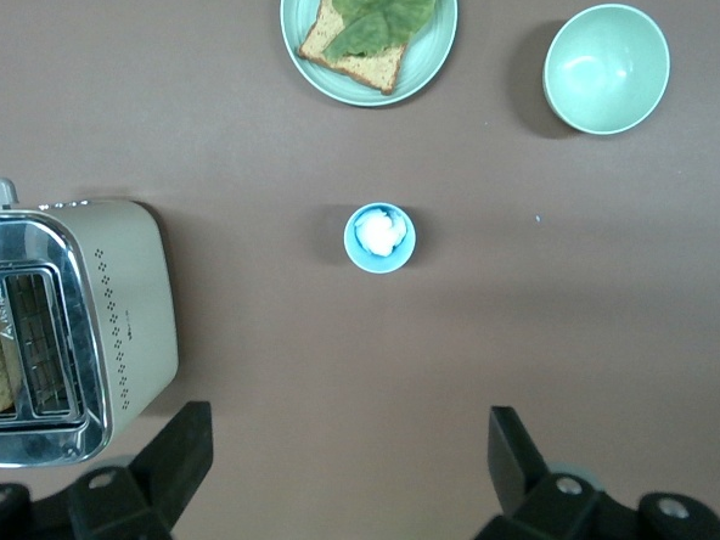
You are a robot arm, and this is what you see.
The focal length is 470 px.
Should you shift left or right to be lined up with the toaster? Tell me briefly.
Pretty sure it's left.
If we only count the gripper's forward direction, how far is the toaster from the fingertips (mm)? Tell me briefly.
338 mm forward.
